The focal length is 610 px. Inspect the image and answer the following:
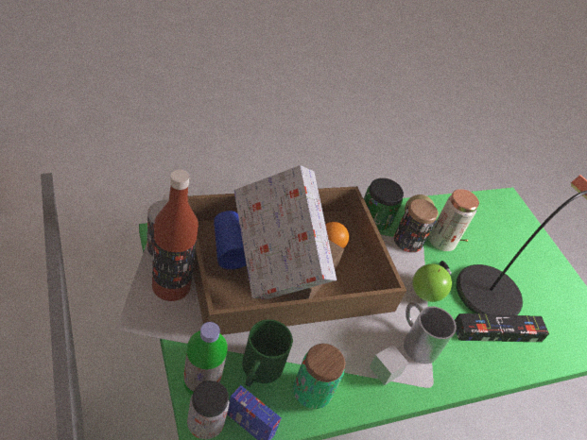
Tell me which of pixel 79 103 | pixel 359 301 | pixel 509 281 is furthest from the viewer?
pixel 79 103

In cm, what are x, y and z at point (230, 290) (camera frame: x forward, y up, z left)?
(122.7, -14.2, 12.8)

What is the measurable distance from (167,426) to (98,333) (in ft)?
1.293

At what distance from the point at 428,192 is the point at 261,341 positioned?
183.1cm

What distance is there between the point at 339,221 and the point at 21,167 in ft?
5.150

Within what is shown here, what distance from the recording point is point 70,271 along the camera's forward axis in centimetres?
213.6

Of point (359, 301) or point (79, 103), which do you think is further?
point (79, 103)

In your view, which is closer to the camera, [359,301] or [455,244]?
[359,301]

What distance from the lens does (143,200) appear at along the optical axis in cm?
242.7

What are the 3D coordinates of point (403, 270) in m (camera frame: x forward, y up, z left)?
(1.357, -0.113, -0.245)

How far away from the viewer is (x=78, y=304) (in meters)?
2.053

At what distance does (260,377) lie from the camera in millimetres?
1089

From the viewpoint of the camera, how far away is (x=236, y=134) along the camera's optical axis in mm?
2816

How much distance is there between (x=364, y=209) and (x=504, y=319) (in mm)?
378

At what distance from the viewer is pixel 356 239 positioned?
1.391m

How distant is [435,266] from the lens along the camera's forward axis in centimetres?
128.2

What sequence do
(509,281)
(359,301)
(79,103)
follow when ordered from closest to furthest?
(359,301), (509,281), (79,103)

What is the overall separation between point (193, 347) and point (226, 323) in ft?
0.492

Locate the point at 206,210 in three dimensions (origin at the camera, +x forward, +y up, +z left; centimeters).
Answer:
(131.7, 2.1, 18.8)

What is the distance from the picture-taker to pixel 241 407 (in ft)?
3.287

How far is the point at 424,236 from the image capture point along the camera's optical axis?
4.449ft

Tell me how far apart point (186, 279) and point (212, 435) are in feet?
0.968
